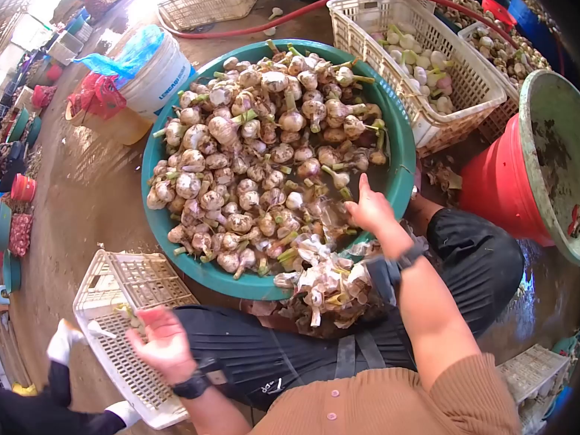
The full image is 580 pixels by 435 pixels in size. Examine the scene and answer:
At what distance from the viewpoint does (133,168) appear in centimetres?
92.6

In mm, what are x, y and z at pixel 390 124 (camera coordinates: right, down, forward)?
(264, -237, 516)

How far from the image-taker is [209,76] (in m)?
0.643

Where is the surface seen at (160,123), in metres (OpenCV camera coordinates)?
(-0.400, -0.301, 0.594)

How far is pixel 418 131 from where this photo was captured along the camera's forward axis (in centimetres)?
50.3

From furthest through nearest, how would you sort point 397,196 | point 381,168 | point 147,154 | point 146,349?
point 147,154, point 381,168, point 397,196, point 146,349

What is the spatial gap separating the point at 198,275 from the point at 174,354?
254 millimetres

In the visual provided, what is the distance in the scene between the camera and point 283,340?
0.414 metres

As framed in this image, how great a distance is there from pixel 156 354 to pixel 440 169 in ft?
2.948

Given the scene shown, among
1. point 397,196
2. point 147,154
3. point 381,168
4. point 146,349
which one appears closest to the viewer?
point 146,349

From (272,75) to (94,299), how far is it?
94.6 cm

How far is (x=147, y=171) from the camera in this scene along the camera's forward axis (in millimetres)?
587

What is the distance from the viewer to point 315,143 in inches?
22.60

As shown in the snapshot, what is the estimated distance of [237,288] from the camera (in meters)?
0.485

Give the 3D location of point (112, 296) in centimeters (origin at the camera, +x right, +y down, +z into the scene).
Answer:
(-69.9, 31.8, 66.8)

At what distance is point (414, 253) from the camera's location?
31.7 cm

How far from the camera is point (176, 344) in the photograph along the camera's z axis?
280 millimetres

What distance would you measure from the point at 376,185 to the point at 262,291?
1.216ft

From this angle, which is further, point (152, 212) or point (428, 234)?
point (152, 212)

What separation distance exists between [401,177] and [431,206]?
0.380 feet

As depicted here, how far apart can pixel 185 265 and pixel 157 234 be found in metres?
0.124

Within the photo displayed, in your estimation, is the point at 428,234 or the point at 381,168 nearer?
the point at 428,234
